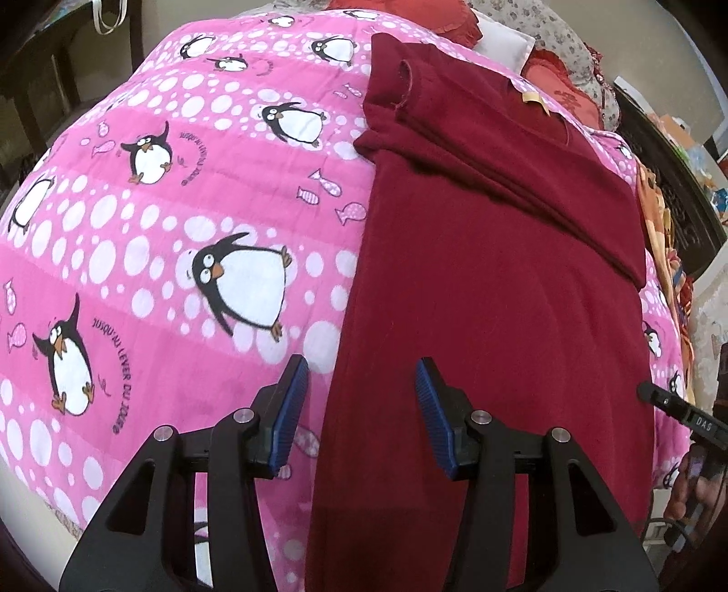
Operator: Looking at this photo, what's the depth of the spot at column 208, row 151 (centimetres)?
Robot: 14.6 cm
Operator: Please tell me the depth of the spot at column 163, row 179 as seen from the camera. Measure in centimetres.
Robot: 12.9 cm
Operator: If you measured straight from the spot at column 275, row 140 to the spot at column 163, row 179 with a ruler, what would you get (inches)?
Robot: 3.2 in
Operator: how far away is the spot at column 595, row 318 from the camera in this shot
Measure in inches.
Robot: 6.6 in
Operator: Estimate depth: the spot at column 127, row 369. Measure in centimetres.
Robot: 9.3 cm
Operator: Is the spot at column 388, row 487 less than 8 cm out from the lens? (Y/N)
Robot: N
